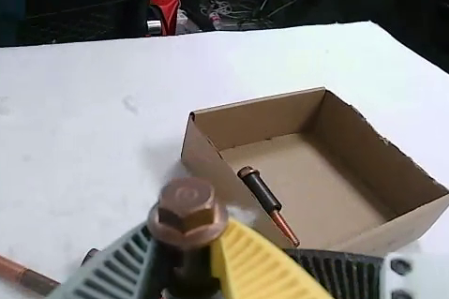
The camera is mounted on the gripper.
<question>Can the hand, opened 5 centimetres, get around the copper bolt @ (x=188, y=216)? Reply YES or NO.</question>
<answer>YES</answer>
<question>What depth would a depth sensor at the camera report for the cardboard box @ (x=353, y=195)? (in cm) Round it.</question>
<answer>Estimated at 39 centimetres.</answer>
